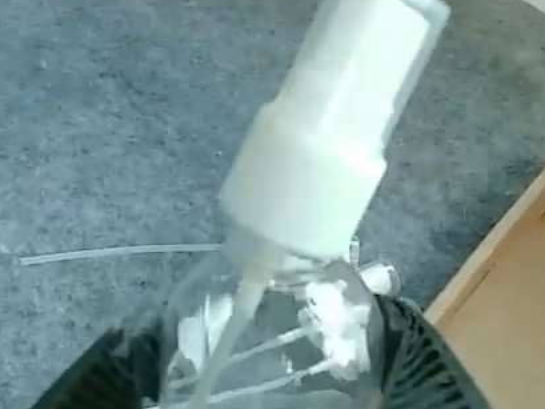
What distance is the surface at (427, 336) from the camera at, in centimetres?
10.6 centimetres.
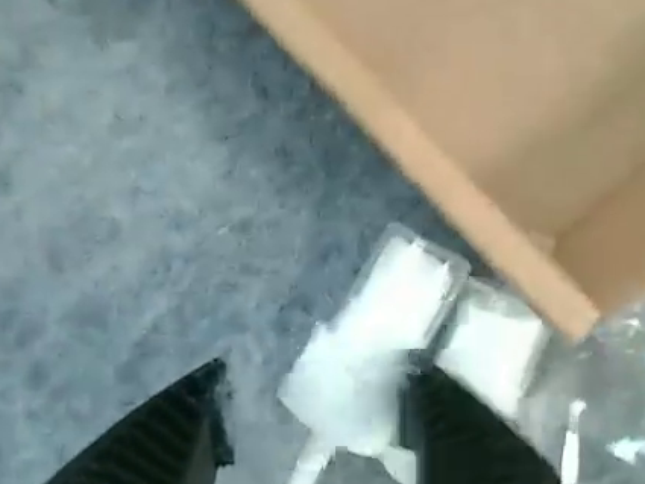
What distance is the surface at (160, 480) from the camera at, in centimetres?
9.6 centimetres.
